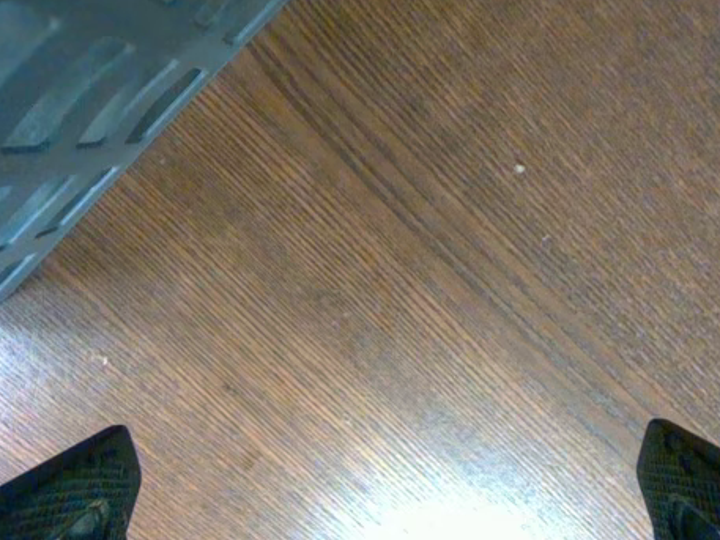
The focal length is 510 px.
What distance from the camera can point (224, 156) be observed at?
18.8cm

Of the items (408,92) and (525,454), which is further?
(525,454)

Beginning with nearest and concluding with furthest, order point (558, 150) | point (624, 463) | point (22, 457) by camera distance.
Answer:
point (558, 150) < point (624, 463) < point (22, 457)

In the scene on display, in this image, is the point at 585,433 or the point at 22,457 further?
the point at 22,457

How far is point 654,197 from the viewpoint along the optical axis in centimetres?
17.8

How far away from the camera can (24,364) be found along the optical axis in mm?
211

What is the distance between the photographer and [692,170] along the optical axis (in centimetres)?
17.5

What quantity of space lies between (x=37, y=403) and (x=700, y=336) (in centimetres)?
26.3

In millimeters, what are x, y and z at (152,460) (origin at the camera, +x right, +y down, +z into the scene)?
(-85, 78, 215)

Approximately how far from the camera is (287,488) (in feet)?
0.697

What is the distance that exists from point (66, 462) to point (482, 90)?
15.9cm

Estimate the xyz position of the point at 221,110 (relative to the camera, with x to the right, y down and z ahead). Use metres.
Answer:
(-0.049, -0.057, 0.185)

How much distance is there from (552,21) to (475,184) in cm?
6.1

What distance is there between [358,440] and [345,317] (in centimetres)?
5.1

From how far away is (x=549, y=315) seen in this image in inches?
7.45

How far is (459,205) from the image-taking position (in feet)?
0.604

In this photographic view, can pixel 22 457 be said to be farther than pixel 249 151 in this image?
Yes

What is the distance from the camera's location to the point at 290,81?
0.593 ft

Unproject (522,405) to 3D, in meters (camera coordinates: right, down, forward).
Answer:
(0.064, 0.053, 0.197)

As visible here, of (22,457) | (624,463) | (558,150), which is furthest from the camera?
(22,457)

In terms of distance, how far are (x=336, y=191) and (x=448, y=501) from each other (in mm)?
133

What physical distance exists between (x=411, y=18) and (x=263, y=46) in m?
0.052

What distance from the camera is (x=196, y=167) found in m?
0.190
